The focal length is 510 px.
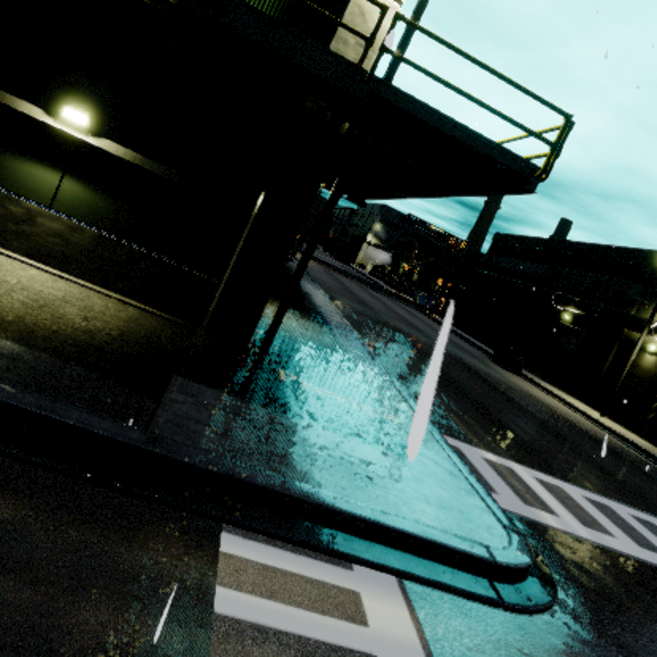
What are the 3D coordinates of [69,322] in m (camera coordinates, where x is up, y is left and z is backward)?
(0.12, 4.00, -8.03)

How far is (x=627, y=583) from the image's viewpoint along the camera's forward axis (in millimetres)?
8215

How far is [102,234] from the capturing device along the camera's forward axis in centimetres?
985

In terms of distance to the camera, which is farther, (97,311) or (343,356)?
(343,356)

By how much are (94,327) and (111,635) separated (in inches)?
222

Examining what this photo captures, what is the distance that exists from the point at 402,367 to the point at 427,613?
12557 millimetres

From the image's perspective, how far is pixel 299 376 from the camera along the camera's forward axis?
9.99 meters

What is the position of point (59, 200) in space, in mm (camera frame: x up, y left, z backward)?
(2478, 5128, -9716)

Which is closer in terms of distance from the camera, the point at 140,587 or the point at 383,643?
the point at 140,587

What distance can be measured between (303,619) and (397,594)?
50.5 inches

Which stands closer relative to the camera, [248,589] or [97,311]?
[248,589]

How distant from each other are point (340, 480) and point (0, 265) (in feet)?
22.9

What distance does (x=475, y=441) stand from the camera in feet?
40.5

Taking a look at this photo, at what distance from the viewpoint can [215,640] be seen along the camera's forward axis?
385 centimetres

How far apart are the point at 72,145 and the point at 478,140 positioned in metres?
7.45

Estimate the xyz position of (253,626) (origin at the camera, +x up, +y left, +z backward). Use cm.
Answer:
(-225, 56, -412)

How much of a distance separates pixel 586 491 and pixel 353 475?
856cm

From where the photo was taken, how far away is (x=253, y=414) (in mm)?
7236

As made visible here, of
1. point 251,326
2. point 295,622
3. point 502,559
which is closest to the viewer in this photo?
point 295,622

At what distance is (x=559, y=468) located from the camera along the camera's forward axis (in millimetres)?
13560

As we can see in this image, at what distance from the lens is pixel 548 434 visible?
1784 cm

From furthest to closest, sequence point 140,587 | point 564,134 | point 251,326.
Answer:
point 251,326
point 564,134
point 140,587

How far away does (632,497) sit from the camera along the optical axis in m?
14.2
